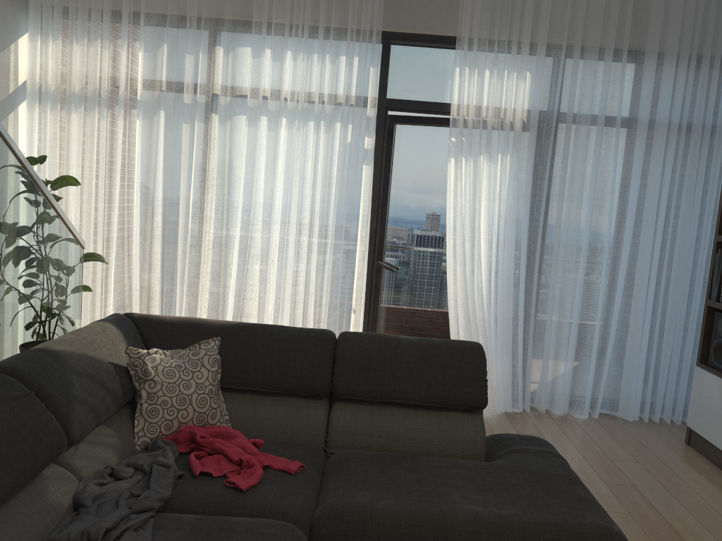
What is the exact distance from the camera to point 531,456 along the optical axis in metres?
2.47

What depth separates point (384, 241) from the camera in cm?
460

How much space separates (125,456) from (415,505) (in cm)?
100

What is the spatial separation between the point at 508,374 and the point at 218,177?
2.32m

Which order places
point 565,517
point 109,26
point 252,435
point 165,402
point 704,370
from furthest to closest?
point 109,26 → point 704,370 → point 252,435 → point 165,402 → point 565,517

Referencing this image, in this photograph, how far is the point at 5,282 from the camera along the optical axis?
219cm

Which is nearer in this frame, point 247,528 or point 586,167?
point 247,528

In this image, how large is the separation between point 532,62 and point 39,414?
352 cm

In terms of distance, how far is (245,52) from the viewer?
4189 millimetres

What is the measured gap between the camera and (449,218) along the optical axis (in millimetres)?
4058

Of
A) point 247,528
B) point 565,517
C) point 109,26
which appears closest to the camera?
point 247,528

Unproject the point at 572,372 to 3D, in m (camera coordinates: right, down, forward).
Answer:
(1.44, 0.70, 4.24)

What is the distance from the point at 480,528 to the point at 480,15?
3314 millimetres

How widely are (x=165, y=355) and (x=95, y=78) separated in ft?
8.13

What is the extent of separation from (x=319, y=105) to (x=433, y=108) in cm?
80

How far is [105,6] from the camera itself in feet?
13.1

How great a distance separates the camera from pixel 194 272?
4.23m

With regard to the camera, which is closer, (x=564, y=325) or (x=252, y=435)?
(x=252, y=435)

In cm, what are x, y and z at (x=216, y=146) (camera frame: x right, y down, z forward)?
(-95, -82, 414)

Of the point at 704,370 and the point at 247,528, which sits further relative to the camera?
the point at 704,370

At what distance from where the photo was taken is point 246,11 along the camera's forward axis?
4.17 metres

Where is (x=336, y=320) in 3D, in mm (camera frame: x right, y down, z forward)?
(-169, 346, 4350)

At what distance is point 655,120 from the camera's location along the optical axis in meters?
4.05
